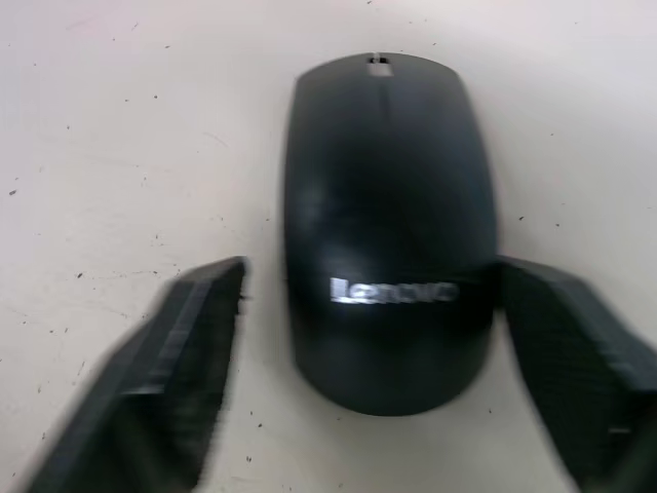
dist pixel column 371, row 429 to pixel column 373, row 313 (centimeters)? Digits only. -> 3
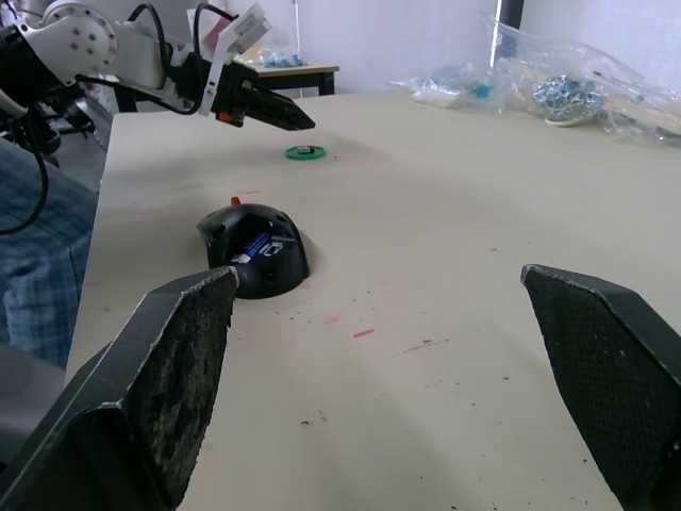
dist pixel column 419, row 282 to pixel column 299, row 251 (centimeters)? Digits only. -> 8
